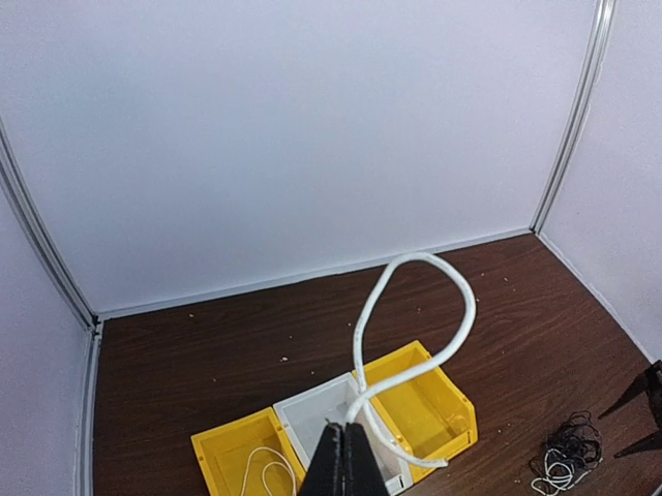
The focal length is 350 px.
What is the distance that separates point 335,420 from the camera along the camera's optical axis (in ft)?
1.626

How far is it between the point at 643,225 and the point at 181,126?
0.961m

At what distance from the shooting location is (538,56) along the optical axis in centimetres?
57.2

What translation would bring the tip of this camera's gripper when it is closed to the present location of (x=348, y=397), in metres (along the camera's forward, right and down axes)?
(0.398, 0.011, 0.154)

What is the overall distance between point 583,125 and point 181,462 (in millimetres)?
1107

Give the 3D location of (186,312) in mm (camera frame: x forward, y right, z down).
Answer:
(644, -305, 108)

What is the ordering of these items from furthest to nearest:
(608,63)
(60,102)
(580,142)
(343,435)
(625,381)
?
(580,142)
(608,63)
(625,381)
(60,102)
(343,435)

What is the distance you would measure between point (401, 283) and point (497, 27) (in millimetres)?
560

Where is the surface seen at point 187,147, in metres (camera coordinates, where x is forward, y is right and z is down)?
(0.500, -0.242, -0.177)

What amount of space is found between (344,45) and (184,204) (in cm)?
37.5

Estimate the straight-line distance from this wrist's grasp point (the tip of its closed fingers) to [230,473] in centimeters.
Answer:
44.0

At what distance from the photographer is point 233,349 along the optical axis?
0.587 meters

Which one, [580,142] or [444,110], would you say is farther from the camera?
[580,142]

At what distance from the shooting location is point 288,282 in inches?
28.35

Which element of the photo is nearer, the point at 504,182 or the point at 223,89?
the point at 223,89

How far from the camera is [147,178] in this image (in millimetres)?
505

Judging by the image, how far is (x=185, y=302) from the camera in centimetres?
66.6

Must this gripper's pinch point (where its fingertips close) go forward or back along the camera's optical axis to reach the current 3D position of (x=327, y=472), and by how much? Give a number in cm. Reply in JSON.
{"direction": "back", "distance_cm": 2.7}

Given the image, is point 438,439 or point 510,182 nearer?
point 438,439

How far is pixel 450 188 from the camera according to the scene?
2.411ft

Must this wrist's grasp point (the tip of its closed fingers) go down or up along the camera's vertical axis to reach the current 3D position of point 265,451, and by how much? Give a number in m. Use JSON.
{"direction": "down", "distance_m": 0.228}

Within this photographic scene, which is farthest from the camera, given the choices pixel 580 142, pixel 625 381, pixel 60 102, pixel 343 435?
pixel 580 142

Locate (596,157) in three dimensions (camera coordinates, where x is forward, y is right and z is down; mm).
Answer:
(684, 642, -252)

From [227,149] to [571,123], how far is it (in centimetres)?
81.4

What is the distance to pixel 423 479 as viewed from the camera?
16.67 inches

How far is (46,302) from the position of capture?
47.4 centimetres

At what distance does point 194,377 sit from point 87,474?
0.261 metres
